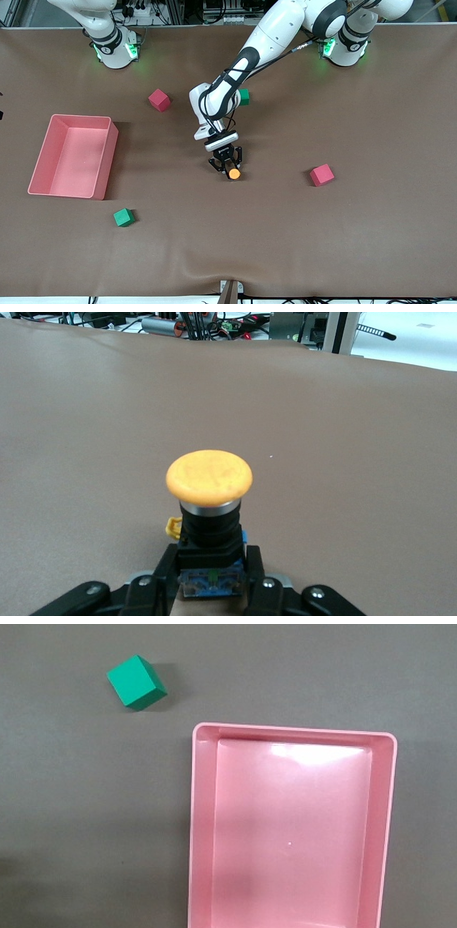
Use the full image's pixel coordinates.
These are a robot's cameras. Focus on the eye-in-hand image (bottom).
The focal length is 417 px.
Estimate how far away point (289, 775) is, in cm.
59.8
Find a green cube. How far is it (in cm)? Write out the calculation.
Pixel: (135, 683)
Edge pixels: (124, 661), (150, 705)
Span in the image = √((150 − 124)² + (705 − 661)²) = 51 px
Actual span ≈ 6.5 cm
Distance from the camera = focal length × actual span ÷ span in the image = 417 × 6.5 ÷ 51 = 53.1 cm
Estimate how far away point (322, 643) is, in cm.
57.2
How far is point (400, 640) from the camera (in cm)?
56.7
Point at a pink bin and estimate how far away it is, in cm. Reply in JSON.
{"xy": [288, 856], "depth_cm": 61.5}
